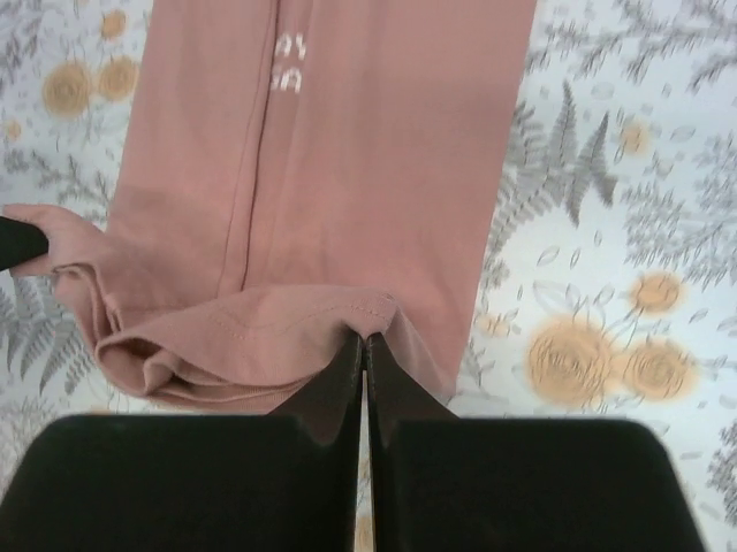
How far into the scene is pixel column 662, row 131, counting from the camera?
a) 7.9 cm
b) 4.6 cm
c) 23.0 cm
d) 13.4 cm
c
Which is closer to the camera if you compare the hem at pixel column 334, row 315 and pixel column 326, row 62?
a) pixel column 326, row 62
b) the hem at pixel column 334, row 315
b
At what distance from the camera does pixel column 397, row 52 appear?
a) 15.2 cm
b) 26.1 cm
b
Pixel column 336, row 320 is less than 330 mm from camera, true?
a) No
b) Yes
b
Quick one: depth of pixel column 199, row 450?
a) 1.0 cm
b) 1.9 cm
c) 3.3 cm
c
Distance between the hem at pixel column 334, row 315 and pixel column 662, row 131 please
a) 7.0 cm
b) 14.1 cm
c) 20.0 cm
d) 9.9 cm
c
